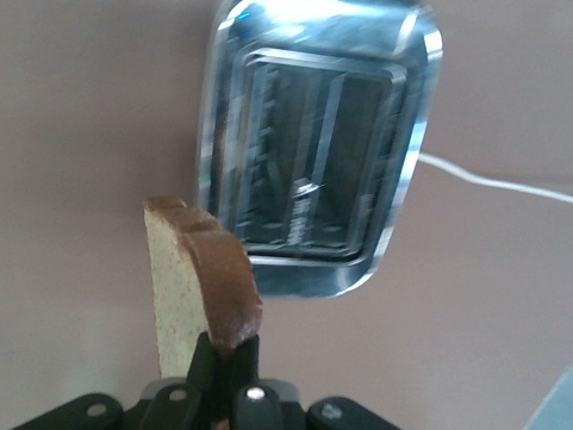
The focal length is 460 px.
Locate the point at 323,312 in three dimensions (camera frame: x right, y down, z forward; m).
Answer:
(0.050, 0.135, 0.651)

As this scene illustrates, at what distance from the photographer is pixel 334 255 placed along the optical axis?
0.379 m

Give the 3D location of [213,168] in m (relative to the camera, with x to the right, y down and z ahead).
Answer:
(-0.052, -0.034, 0.328)

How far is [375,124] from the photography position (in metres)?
0.331

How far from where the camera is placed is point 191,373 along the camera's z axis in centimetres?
13.2

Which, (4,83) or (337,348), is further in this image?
(337,348)

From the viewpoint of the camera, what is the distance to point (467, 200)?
59.0cm

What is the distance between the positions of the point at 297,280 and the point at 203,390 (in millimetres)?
260

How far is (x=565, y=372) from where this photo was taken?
30.79 inches

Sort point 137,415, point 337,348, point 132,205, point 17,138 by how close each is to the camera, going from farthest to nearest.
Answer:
point 337,348
point 132,205
point 17,138
point 137,415

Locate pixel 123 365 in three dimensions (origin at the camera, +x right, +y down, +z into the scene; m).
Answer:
(-0.232, 0.213, 0.650)

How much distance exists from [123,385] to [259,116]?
0.524m

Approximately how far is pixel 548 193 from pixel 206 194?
0.470 m

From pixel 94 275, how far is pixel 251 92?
1.240 feet

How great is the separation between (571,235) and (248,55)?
21.75 inches

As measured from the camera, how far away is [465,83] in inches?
20.21

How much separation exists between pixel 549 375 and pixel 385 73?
0.696 metres

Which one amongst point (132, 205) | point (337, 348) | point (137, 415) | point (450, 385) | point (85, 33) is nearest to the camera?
point (137, 415)

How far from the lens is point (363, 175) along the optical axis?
35.3 centimetres

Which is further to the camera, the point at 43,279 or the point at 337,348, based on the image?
the point at 337,348

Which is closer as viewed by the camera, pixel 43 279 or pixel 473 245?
pixel 43 279

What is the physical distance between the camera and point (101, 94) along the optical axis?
0.462 meters

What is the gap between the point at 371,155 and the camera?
0.344m
